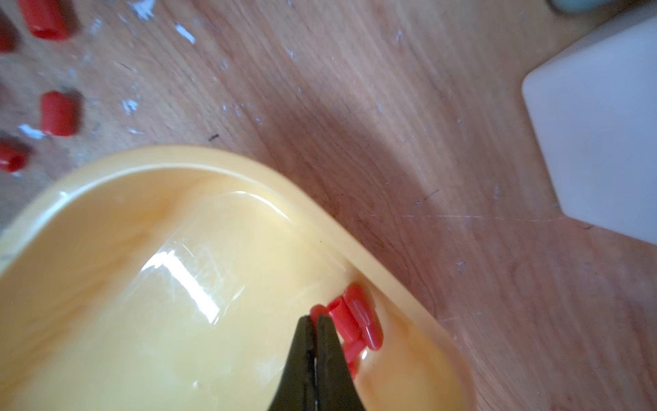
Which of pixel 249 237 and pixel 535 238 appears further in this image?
pixel 535 238

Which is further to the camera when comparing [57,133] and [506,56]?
[506,56]

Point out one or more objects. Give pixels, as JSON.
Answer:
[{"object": "white bin", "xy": [597, 142]}]

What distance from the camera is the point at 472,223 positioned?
15.0 centimetres

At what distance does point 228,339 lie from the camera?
0.442 feet

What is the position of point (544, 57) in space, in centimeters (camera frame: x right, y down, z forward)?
(13.8, -8.2, 14.2)

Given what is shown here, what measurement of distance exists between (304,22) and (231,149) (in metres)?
0.073

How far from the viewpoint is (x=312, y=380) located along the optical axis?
67 mm

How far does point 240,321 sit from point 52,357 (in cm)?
9.3

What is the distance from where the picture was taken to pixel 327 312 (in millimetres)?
124

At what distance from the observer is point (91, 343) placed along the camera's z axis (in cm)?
12.3

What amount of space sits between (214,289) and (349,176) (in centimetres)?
9.7

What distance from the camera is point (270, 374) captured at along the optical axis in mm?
137

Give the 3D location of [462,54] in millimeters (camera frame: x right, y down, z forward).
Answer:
(82, -80, 135)

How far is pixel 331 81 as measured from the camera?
127 millimetres

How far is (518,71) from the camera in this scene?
5.54 inches

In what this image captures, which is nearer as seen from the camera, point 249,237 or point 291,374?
point 291,374
